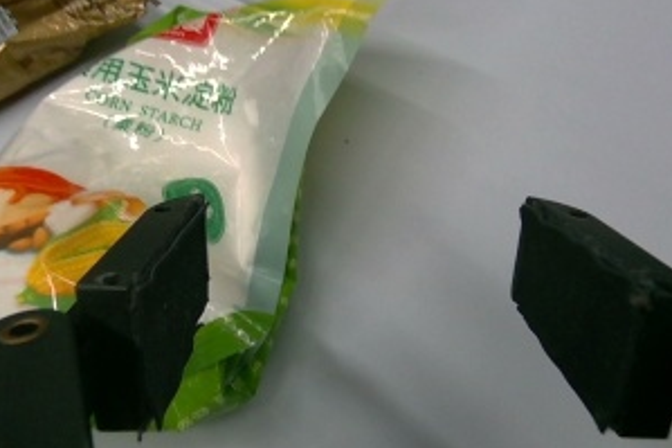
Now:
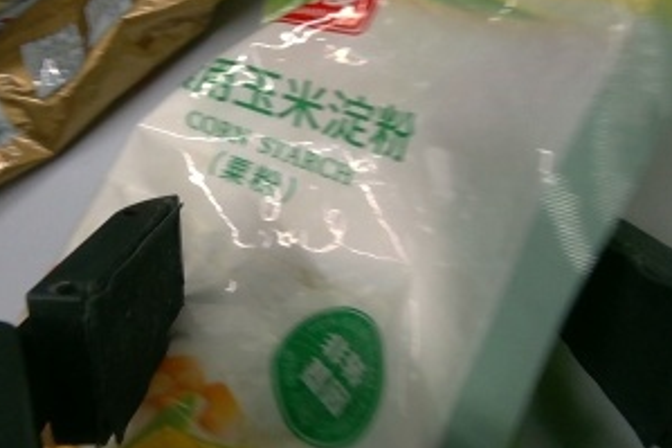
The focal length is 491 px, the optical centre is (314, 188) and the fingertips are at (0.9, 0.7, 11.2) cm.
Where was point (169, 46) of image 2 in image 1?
[44, 68]
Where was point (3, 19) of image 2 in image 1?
out of view
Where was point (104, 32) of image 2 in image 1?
out of view
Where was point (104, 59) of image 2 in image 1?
out of view
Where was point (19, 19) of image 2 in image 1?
out of view
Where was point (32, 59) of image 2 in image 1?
out of view
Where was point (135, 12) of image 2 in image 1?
[21, 38]
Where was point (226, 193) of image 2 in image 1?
[117, 137]
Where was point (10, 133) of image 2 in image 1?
out of view
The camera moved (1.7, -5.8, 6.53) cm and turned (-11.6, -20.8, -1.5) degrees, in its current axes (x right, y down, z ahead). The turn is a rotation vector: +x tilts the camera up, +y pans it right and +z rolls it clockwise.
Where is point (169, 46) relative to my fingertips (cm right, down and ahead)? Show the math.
Match in image 1: (44, 68)
Lens distortion: small
With the camera's turn undone = (44, 68) rotated by (11.6, 20.8, 1.5) degrees = (239, -28)
Shift in y = -28 - 46 = -74 px
Pixels from centre = -28 - 188 = -216 px
Depth = (focal length * move down - pixels from centre * move ahead) / shift = (491 * (-5.8) - (-216) * 6.53) / (-74) = (-2847.8 - (-1410.48)) / (-74) = -1437.32 / (-74) = 19.4 cm
Right of the camera = (x - centre x) * depth / focal length = (169 - 314) * 19.4 / 491 = -5.7 cm
Down from the camera = (y - centre y) * depth / focal length = (46 - 188) * 19.4 / 491 = -5.6 cm
Offset = (right, down, depth) - fingertips = (-5.7, -5.6, 19.4) - (0.9, 0.7, 11.2) = (-6.6, -6.3, 8.2) cm
Would the fingertips close on that exact spot? no
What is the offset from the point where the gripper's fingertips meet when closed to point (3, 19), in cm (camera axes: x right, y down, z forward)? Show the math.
Match in image 1: out of view, so can't triangulate
Estimated depth ≈ 26.3 cm
Right of the camera ≈ -16.9 cm
Down from the camera ≈ -9.2 cm
Offset = (right, down, depth) - fingertips = (-16.9, -9.2, 26.3) - (0.9, 0.7, 11.2) = (-17.8, -9.9, 15.1) cm
Would the fingertips close on that exact spot? no
